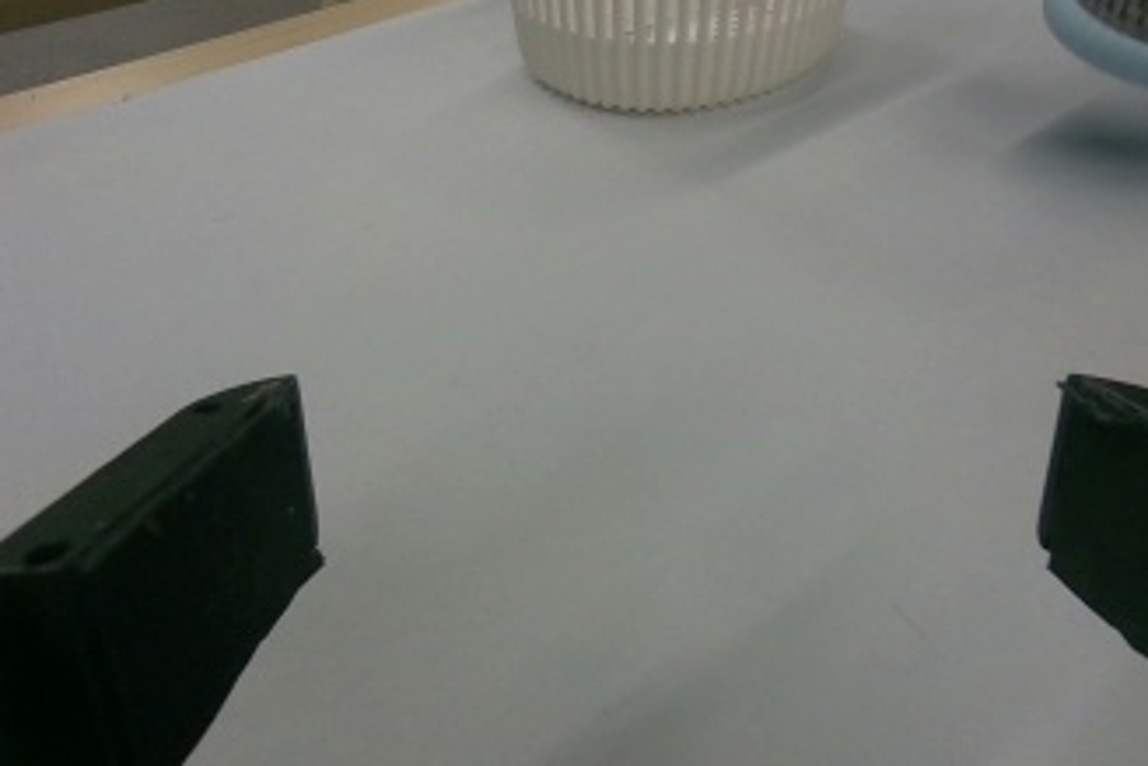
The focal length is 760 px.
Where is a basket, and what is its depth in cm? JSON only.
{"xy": [680, 15], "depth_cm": 28.0}
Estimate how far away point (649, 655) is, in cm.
15.4
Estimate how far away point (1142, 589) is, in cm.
7.6
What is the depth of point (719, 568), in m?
0.168
